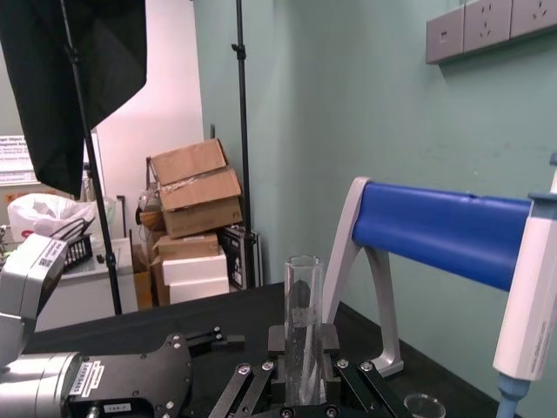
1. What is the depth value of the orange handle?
not in the image
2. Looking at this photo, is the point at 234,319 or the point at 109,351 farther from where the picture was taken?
the point at 234,319
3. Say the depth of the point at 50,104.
37 inches
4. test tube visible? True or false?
true
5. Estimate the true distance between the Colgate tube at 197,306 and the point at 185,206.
not in view
